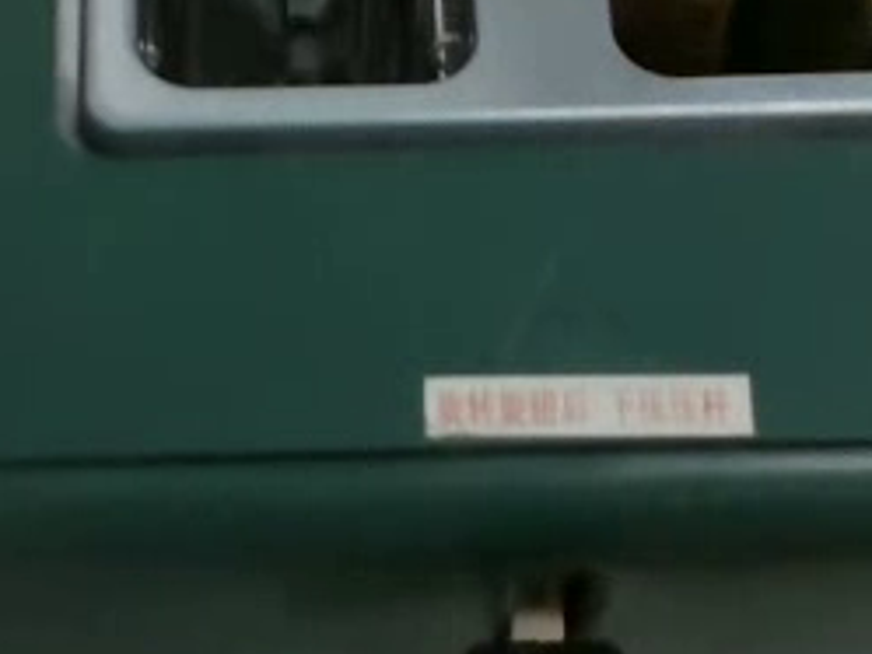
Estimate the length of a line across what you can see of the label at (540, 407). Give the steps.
Physical span ~ 3.0 cm
Opposite edges: (425, 407), (751, 407)
Span in pixels = 751 - 425 = 326 px
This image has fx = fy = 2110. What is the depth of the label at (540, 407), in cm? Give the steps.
Depth = focal length * physical span / span in pixels = 2110 * 3.0 / 326 = 19.4 cm
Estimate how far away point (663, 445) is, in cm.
19.4
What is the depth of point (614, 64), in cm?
21.0
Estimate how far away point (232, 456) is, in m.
0.195
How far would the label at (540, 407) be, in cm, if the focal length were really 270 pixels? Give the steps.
Depth = focal length * physical span / span in pixels = 270 * 3.0 / 326 = 2.5 cm
